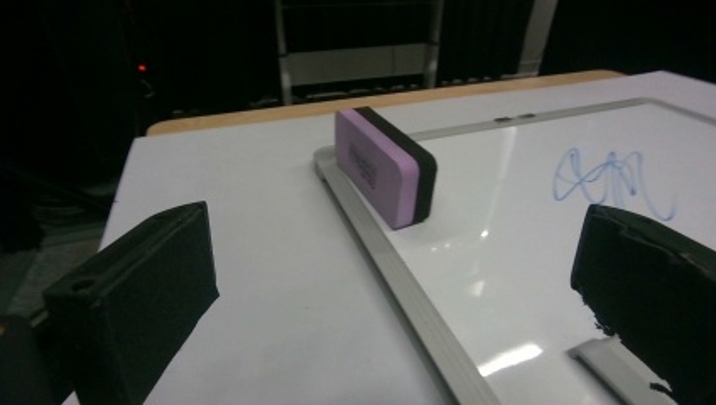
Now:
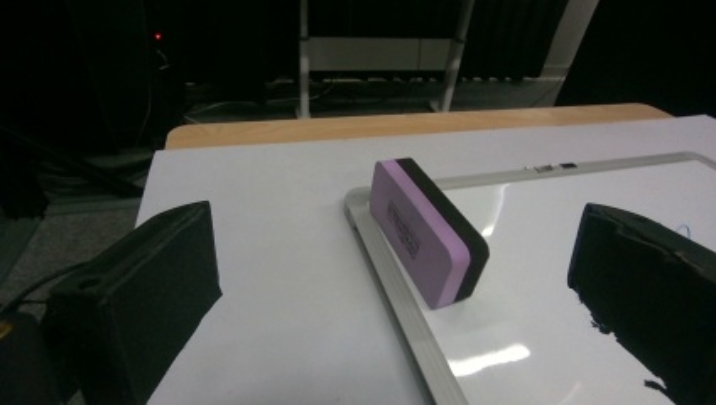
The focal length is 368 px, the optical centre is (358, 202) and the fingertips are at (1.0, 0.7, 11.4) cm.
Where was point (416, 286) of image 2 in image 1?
[379, 213]
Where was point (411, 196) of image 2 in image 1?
[365, 131]
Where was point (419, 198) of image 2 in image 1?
[373, 131]
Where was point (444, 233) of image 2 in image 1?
[394, 152]
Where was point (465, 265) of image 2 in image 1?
[415, 177]
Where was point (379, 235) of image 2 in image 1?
[345, 181]
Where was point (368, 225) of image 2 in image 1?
[336, 175]
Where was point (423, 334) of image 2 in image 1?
[384, 248]
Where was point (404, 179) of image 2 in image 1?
[360, 120]
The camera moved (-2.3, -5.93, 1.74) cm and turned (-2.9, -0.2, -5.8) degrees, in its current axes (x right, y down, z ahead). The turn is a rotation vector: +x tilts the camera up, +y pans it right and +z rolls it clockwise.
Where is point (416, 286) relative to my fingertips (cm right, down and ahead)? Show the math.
Match in image 1: (379, 213)
Lens distortion: small
Corrected for the turn = (379, 213) rotated by (2.9, 0.2, 5.8) degrees = (380, 197)
Disparity in y = 197 − 286 = -89 px
Pixels from centre = 197 − 202 = -5 px
Depth = (focal length × move down − pixels from centre × move ahead) / disparity = (368 × (-5.93) − (-5) × 1.74) / (-89) = (-2182.24 − (-8.7)) / (-89) = -2173.54 / (-89) = 24.4 cm
Right of the camera = (x − centre x) × depth / focal length = (416 − 358) × 24.4 / 368 = 3.8 cm
Down from the camera = (y − centre y) × depth / focal length = (286 − 202) × 24.4 / 368 = 5.6 cm
Offset = (right, down, depth) − fingertips = (3.8, 5.6, 24.4) − (1.0, 0.7, 11.4) = (2.8, 4.9, 13.0) cm
Between the fingers? no
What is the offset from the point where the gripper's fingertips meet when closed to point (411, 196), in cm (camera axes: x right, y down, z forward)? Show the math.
Match in image 1: (365, 131)
Lens distortion: small
Corrected for the turn = (365, 131) rotated by (2.9, 0.2, 5.8) degrees = (375, 113)
Disparity in y = 113 − 196 = -83 px
Pixels from centre = 113 − 202 = -89 px
Depth = (focal length × move down − pixels from centre × move ahead) / disparity = (368 × (-5.93) − (-89) × 1.74) / (-83) = (-2182.24 − (-154.86)) / (-83) = -2027.38 / (-83) = 24.4 cm
Right of the camera = (x − centre x) × depth / focal length = (411 − 358) × 24.4 / 368 = 3.5 cm
Down from the camera = (y − centre y) × depth / focal length = (196 − 202) × 24.4 / 368 = -0.4 cm
Offset = (right, down, depth) − fingertips = (3.5, -0.4, 24.4) − (1.0, 0.7, 11.4) = (2.5, -1.1, 13.0) cm
Between the fingers? no
